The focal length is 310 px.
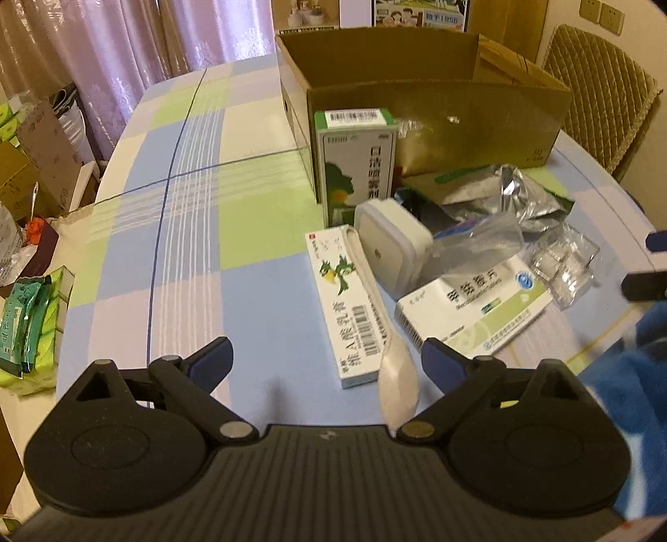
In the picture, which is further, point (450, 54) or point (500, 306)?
point (450, 54)

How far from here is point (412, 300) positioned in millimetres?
215

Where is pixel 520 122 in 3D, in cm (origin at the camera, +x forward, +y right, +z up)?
(27.4, 21.5, 16.1)

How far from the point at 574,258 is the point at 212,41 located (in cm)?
159.4

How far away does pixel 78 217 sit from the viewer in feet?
2.410

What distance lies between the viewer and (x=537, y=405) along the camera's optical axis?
5.8 cm

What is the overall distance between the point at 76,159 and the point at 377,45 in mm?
1351

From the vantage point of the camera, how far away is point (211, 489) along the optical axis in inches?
1.63

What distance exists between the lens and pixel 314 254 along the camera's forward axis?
0.243 m

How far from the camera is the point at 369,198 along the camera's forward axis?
24.8cm

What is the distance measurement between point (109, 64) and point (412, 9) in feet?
4.532

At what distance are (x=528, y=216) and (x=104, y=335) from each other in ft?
1.412

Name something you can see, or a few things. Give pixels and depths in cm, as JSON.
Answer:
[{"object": "spoon", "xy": [395, 383], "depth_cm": 17.8}]

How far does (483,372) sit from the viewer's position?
3.22 inches

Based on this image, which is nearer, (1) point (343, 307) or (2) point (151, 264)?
(1) point (343, 307)

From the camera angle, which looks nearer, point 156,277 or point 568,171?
point 156,277

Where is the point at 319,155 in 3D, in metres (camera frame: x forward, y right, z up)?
(0.210, -0.006, 0.077)

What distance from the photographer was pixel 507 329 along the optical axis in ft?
0.640
